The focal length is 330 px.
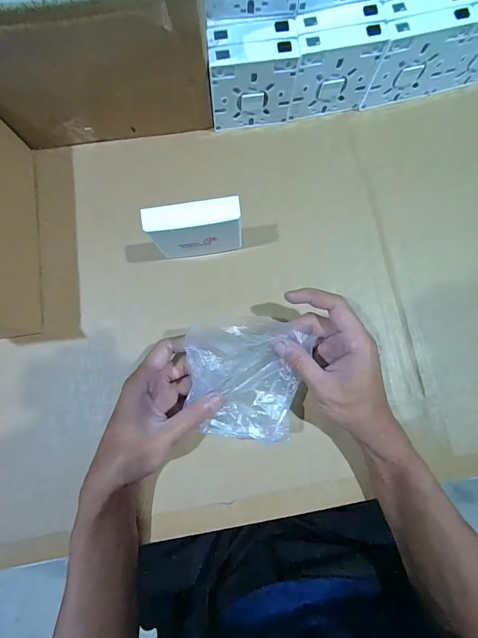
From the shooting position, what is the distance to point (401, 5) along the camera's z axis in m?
0.31

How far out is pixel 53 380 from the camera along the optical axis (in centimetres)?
35.2

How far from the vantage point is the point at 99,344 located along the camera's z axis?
354 mm

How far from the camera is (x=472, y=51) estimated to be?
13.44 inches

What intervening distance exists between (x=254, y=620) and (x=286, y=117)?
0.54 meters

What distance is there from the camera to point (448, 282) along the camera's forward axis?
36.0 centimetres

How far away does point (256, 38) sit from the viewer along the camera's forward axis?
304mm

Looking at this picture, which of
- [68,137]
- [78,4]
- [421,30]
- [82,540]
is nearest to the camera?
[78,4]

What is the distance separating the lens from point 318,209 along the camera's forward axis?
38.5cm

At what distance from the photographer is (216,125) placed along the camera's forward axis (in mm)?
377

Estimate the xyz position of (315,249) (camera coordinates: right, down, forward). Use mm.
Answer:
(90, -81, 382)

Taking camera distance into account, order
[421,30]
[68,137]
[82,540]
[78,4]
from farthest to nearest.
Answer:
1. [68,137]
2. [421,30]
3. [82,540]
4. [78,4]

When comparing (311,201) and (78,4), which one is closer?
(78,4)

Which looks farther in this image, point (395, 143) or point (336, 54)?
point (395, 143)

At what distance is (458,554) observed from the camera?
0.901 feet

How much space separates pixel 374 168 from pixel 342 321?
8.38 inches

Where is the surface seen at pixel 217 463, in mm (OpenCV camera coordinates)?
(-22, 151, 341)

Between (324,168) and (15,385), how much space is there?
1.392ft

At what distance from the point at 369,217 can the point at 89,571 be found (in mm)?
439

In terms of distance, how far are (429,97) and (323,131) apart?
0.13 m

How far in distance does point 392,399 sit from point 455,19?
1.217 ft

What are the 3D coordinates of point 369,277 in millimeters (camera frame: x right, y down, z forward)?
(148, -47, 370)

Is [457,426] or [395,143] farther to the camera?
[395,143]
